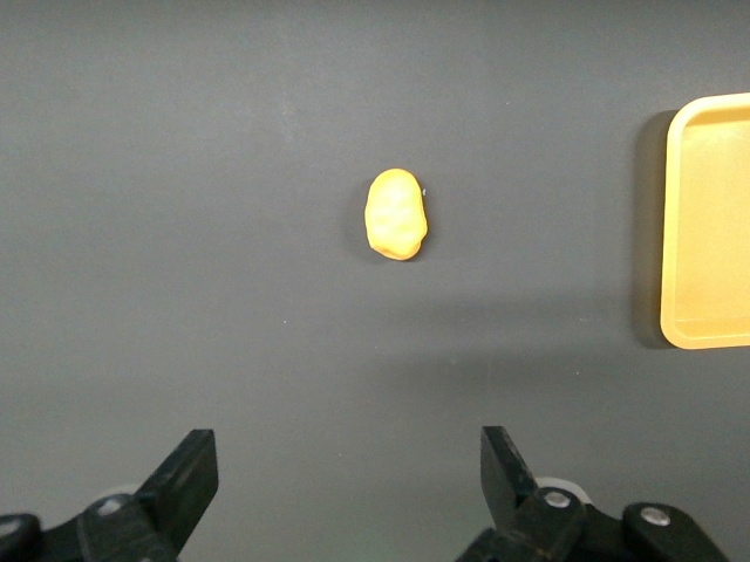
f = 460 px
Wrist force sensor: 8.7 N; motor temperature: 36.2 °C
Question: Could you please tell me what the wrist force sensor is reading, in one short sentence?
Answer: The wrist force sensor is reading 8.7 N.

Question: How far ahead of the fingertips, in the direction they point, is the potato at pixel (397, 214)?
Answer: 0.305 meters

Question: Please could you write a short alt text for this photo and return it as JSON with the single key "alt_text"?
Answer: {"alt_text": "A lumpy yellow object and a yellow-orange tray on a plain grey surface, with two black gripper fingers at the bottom."}

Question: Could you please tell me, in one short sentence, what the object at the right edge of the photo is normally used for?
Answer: It is normally used for holding or carrying small items.

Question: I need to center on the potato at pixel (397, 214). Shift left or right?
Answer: right

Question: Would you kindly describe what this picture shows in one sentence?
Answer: The picture shows a grey surface with a smooth, lumpy yellow object near the middle, part of a shallow yellow-orange tray on the right, and two black gripper fingers at the bottom.

